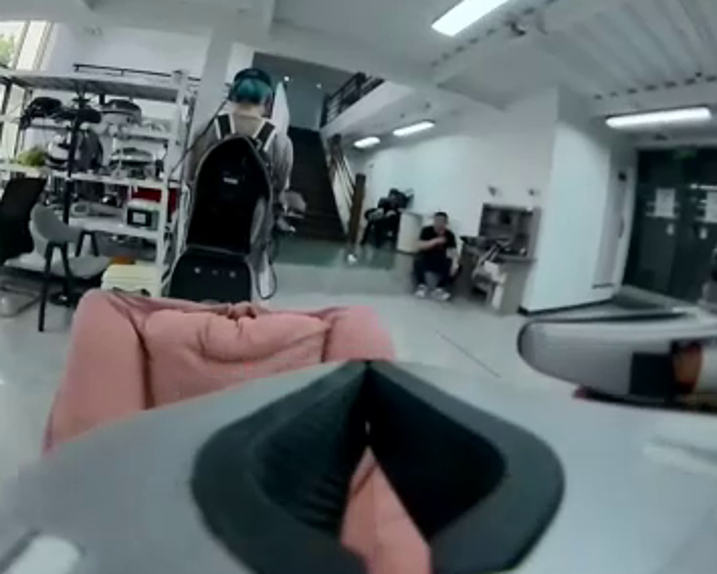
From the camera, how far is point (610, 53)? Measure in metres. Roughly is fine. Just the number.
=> 1.8
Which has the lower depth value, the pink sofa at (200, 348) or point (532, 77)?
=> pink sofa at (200, 348)
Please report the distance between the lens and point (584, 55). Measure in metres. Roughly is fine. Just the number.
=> 2.0
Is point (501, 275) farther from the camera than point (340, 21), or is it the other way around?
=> point (501, 275)
